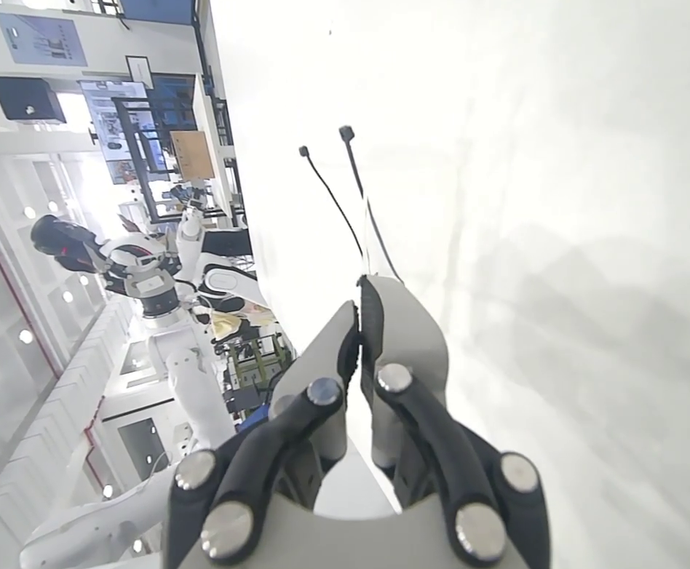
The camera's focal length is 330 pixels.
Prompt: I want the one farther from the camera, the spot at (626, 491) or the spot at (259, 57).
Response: the spot at (259, 57)

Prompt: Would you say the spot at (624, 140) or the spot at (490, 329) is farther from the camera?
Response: the spot at (490, 329)

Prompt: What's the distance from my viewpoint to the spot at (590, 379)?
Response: 9.1 cm

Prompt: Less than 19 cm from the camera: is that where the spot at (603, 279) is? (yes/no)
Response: yes

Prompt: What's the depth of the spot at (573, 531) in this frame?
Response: 10.9 cm

